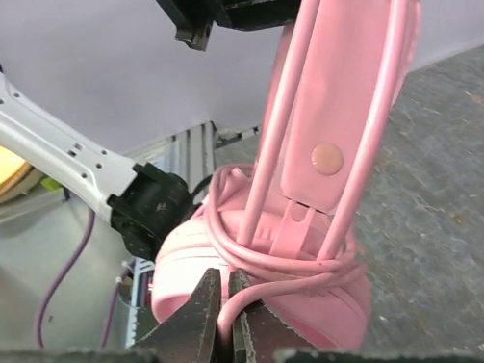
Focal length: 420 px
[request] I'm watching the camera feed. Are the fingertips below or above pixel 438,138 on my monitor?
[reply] Below.
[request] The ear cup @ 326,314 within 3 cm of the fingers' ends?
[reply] Nope.
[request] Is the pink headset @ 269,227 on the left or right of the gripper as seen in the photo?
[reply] Right.
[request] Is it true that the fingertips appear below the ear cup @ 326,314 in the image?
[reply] Nope.
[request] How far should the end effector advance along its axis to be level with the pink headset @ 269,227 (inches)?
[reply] 0.7 in.
